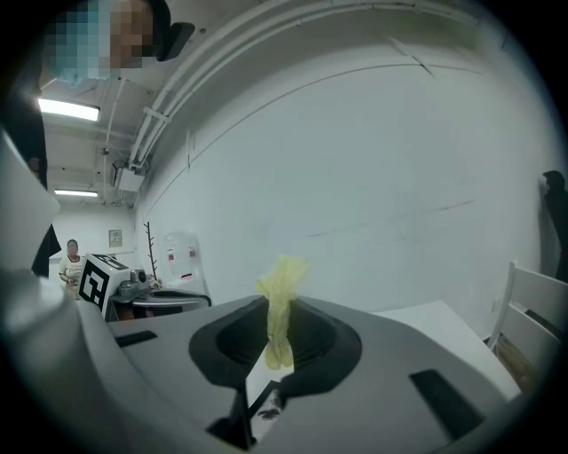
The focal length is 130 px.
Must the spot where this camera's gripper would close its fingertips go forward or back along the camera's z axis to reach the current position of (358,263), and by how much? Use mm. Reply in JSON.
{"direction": "forward", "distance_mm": 520}

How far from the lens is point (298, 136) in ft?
2.561

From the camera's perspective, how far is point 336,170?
2.240 ft

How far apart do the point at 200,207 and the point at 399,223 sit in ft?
5.114

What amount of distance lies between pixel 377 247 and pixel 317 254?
320 mm

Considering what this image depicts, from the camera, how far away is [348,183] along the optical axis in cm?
65.6

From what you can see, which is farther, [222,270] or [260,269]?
[222,270]

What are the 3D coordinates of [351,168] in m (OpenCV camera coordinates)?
(0.378, -0.322, 0.648)

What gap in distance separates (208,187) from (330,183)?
108.0 centimetres

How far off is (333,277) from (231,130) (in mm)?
1446

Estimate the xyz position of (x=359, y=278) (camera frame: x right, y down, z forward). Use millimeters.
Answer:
(411, 272, 621)

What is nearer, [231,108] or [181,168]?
[231,108]

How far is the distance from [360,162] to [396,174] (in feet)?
0.651

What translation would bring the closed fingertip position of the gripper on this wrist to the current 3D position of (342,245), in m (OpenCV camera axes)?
(0.326, 0.042, 0.561)

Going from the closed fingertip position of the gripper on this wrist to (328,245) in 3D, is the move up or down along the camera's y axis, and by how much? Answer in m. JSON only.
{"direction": "down", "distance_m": 0.045}

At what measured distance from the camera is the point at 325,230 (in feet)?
2.329

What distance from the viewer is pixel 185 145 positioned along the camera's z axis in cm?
143.6

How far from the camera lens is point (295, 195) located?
78.8 centimetres

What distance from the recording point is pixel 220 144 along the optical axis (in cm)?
110.5

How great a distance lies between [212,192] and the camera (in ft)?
3.689

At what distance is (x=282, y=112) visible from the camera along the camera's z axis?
831 mm

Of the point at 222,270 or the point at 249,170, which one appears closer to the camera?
the point at 249,170

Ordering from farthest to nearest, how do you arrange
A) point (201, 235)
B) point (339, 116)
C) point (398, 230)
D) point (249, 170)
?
point (201, 235) > point (249, 170) > point (339, 116) > point (398, 230)

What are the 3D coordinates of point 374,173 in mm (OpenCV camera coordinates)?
(489, -282, 592)

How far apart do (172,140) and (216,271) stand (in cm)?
236.0

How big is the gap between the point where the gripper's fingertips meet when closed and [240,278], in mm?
978

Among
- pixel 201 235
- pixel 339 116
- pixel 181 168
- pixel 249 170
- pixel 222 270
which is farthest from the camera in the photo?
pixel 181 168
